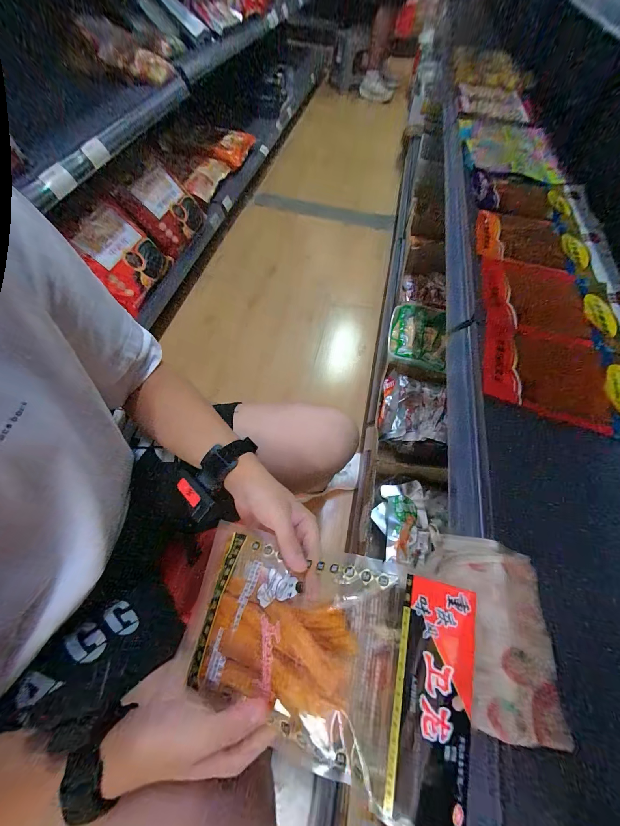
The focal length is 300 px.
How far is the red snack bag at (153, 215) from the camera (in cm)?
98.7
